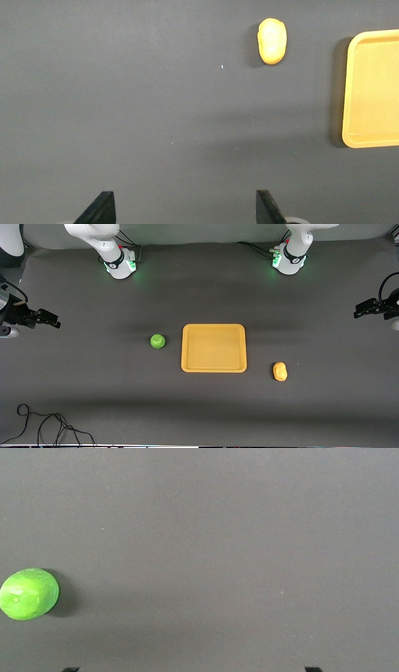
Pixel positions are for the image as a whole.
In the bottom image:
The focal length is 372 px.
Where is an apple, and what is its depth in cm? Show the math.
Pixel: (29, 594)
Opposite edges: (17, 572), (39, 616)
Span in pixels = √((39 − 17)² + (616 − 572)²) = 49 px
Real span ≈ 7.2 cm
Depth = focal length × real span / span in pixels = 372 × 7.2 / 49 = 54.7 cm
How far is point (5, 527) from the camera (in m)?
0.571
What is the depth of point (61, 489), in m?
0.559
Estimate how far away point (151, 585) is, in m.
0.579
